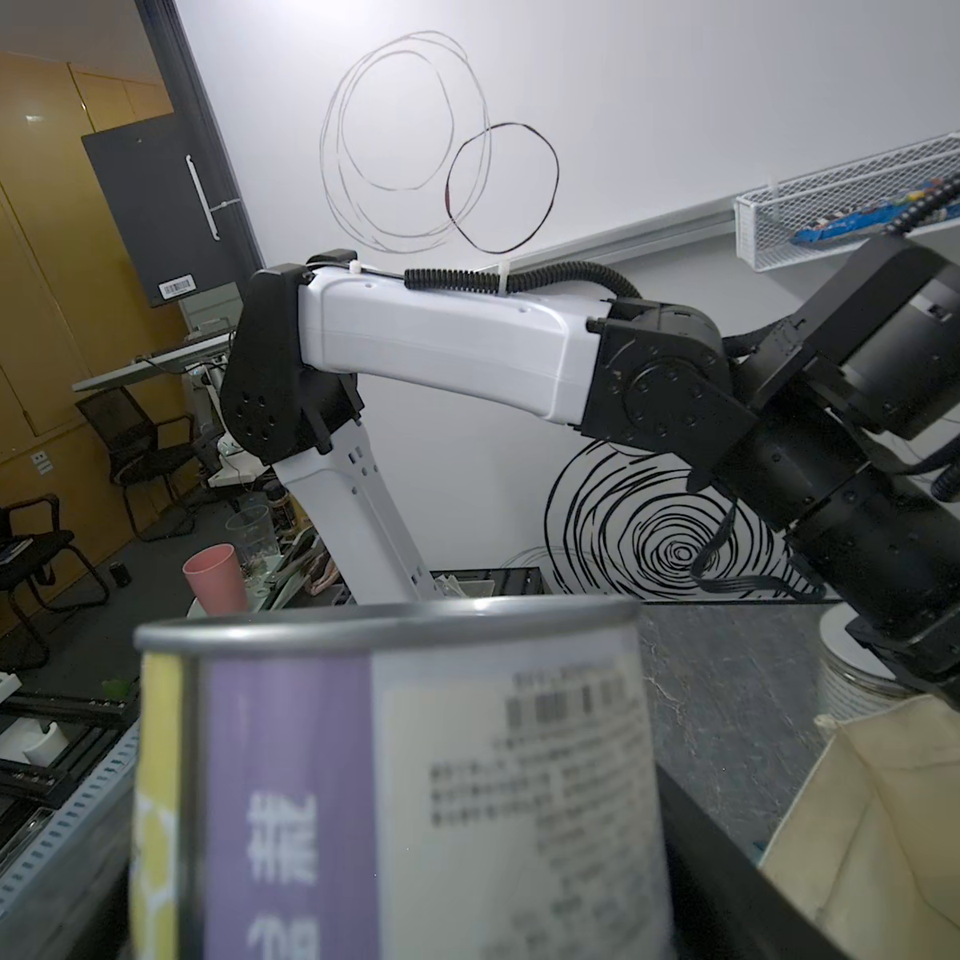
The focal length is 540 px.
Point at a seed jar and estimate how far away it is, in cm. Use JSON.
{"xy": [401, 790], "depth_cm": 5.6}
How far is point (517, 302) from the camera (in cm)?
28.1
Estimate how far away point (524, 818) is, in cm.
5.7
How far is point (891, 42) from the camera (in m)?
0.432
